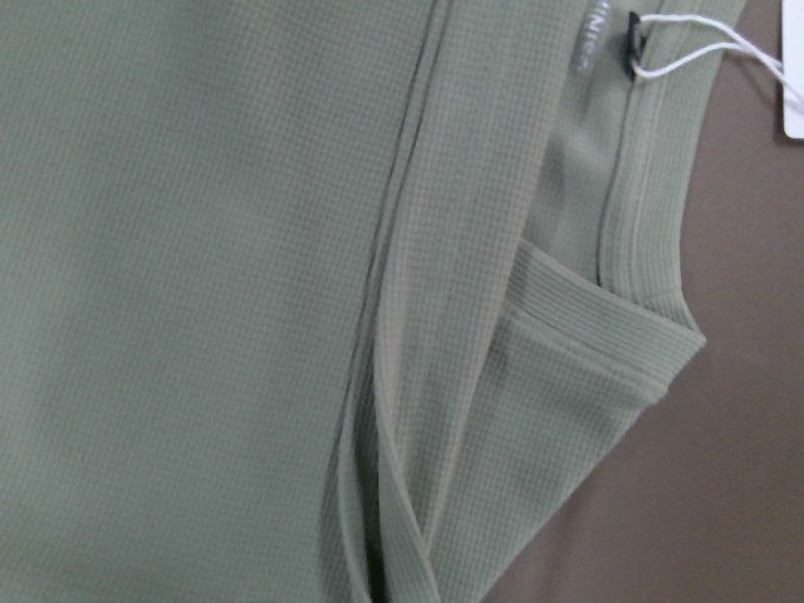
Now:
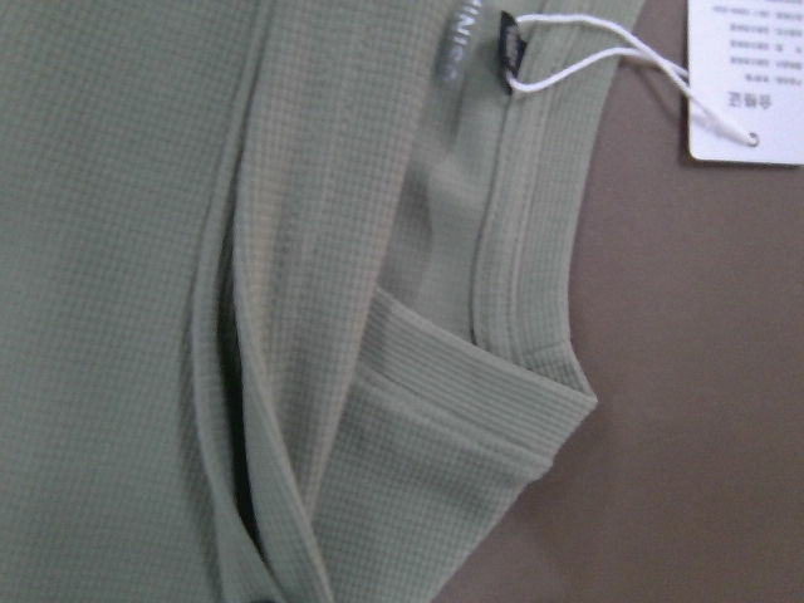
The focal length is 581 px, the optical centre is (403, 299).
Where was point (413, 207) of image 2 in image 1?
[553, 172]
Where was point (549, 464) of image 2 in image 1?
[665, 390]
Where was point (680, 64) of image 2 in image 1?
[775, 56]
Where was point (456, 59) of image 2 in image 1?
[588, 51]
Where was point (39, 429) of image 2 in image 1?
[256, 341]
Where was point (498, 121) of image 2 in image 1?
[622, 102]
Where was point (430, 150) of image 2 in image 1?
[567, 125]
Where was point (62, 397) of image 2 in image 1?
[274, 316]
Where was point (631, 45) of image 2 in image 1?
[734, 41]
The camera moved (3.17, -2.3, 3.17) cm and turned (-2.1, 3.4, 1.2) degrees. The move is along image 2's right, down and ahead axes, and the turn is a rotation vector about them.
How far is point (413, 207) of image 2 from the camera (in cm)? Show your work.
Same point in image 1: (553, 172)
Lens distortion: small
Without the rotation = (553, 172) rotated by (2.1, -3.4, -1.2) degrees = (515, 149)
Shift in x = 515 - 413 = 102 px
Pixels from centre = 515 - 403 = 112 px
Depth = (focal length * move right - pixels from centre * move ahead) / shift = (581 * 3.17 - 112 * 3.17) / 102 = (1841.77 - 355.04) / 102 = 1486.73 / 102 = 14.6 cm
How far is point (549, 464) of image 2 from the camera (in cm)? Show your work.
Same point in image 1: (665, 390)
Lens distortion: small
Without the rotation = (665, 390) rotated by (2.1, -3.4, -1.2) degrees = (625, 361)
Shift in y = 361 - 464 = -103 px
Pixels from centre = 361 - 299 = 62 px
Depth = (focal length * move down - pixels from centre * move ahead) / shift = (581 * (-2.3) - 62 * 3.17) / (-103) = (-1336.3 - 196.54) / (-103) = -1532.84 / (-103) = 14.9 cm
